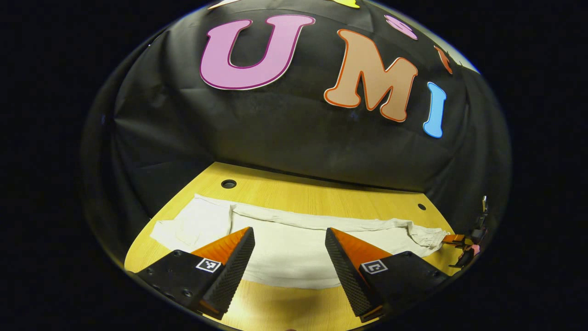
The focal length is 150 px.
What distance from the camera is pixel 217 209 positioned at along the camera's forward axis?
344 millimetres

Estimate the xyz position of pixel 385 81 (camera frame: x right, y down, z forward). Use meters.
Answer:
(0.251, -0.268, 0.276)

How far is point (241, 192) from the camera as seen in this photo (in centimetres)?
44.3

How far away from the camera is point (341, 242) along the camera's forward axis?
11.0 centimetres

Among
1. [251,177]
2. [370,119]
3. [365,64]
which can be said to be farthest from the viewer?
[251,177]

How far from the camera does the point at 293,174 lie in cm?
55.5

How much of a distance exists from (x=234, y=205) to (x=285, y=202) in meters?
0.155

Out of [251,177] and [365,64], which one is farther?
[251,177]

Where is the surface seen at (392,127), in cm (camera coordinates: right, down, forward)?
(30.6, -14.1, 36.3)

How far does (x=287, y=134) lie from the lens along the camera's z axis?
16.02 inches

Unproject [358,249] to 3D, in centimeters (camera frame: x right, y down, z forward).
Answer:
(5.2, 7.5, 9.3)

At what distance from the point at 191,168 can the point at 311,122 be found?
498mm

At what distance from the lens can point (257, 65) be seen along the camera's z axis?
0.270m

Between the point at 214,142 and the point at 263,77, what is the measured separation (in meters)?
0.289

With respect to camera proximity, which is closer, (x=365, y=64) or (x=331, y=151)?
(x=365, y=64)

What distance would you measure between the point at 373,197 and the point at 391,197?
101 millimetres

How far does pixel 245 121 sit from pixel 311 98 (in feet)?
0.635

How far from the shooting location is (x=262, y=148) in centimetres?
44.5

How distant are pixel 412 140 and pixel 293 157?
429 millimetres

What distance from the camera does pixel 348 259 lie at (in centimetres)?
8.1

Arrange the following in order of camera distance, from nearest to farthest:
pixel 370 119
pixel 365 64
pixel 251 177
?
pixel 365 64, pixel 370 119, pixel 251 177

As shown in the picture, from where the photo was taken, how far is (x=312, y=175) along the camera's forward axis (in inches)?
21.77
